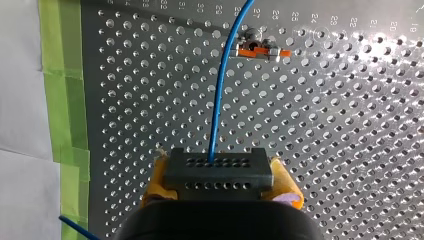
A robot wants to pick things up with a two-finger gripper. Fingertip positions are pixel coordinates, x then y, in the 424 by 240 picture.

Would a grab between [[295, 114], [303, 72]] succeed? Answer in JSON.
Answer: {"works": false, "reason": "misses"}

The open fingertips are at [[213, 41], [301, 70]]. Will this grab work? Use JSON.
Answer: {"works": true}

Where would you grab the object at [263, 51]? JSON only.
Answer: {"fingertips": [[258, 71], [262, 25]]}

